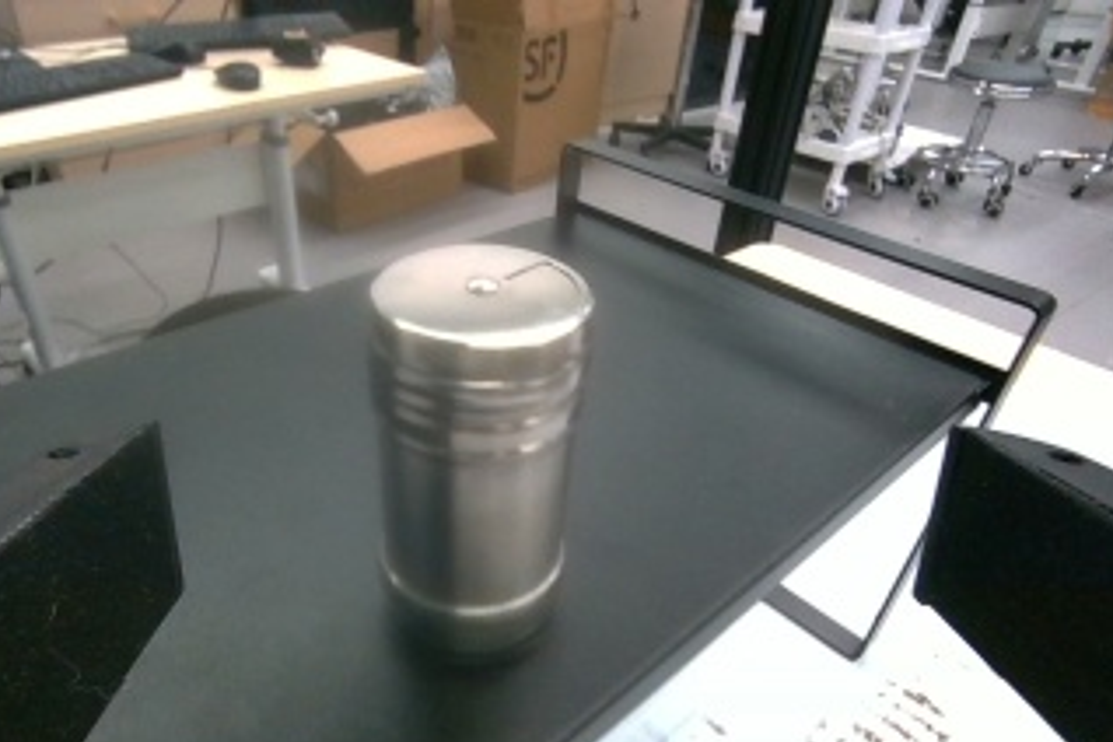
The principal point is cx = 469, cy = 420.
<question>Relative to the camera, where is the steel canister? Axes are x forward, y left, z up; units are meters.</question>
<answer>(0.132, -0.002, -0.007)</answer>
